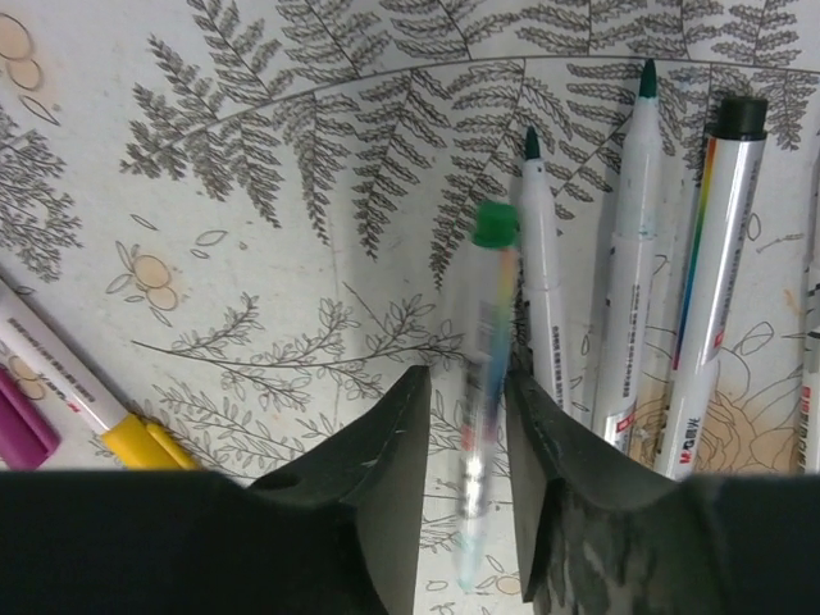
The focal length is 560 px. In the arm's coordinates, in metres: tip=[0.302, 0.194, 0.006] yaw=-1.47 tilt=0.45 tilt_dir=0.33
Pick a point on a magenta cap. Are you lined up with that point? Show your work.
Magenta cap: pixel (4, 415)
Going straight down, the gripper lands at: (468, 381)
Gap right in the picture ≈ -0.143 m
Gap up in the picture ≈ -0.019 m
Picture right, in the arm's axes = (cos(yaw), sin(yaw)) = (cos(-1.47), sin(-1.47)) = (0.101, -0.995)
Picture up, in the arm's axes = (-sin(yaw), cos(yaw)) = (0.995, 0.101)
Move = gap right × picture right + gap up × picture up = -0.143 × (0.101, -0.995) + (-0.019) × (0.995, 0.101) = (-0.033, 0.140) m
Target = tip + move = (0.302, 0.194) + (-0.033, 0.140) = (0.269, 0.334) m
Length of the move = √((-0.033)² + 0.140²) = 0.144 m
Lined up (within 0.02 m)? 0.144 ≥ 0.02, so no
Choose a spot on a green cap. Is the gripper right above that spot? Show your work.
Green cap: pixel (499, 221)
Going straight down, the gripper lands at: (468, 381)
Gap right in the picture ≈ 0.008 m
Gap up in the picture ≈ 0.044 m
Picture right, in the arm's axes = (cos(yaw), sin(yaw)) = (cos(-1.47), sin(-1.47)) = (0.101, -0.995)
Picture up, in the arm's axes = (-sin(yaw), cos(yaw)) = (0.995, 0.101)
Move = gap right × picture right + gap up × picture up = 0.008 × (0.101, -0.995) + 0.044 × (0.995, 0.101) = (0.045, -0.004) m
Target = tip + move = (0.302, 0.194) + (0.045, -0.004) = (0.347, 0.190) m
Length of the move = √(0.045² + (-0.004)²) = 0.045 m
Lined up (within 0.02 m)? 0.045 ≥ 0.02, so no
